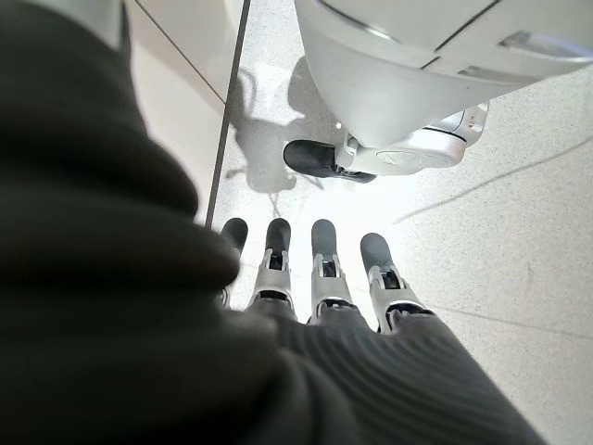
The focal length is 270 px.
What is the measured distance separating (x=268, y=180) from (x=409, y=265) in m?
0.315

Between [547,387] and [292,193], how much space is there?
63.1 centimetres

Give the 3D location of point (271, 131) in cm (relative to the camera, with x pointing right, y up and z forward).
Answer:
(-0.2, 18.4, 54.1)

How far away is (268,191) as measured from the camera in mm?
545

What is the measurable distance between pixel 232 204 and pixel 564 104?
657 mm

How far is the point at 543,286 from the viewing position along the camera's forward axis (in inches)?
20.56

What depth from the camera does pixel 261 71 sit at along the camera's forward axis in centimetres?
53.8

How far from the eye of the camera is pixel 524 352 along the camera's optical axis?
0.527 metres

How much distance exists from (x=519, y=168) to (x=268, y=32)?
53.8 centimetres

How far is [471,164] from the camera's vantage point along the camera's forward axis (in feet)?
1.684

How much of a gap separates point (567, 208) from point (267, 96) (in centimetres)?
60.7

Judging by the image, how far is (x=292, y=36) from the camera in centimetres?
53.2

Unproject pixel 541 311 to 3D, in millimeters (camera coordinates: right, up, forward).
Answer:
(518, -165, 524)

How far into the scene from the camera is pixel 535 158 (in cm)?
50.8

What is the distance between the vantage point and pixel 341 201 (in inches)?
20.93

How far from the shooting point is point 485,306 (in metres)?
0.526

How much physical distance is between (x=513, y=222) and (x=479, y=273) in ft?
0.378

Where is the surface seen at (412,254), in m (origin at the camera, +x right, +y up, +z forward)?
(0.266, -0.055, 0.524)
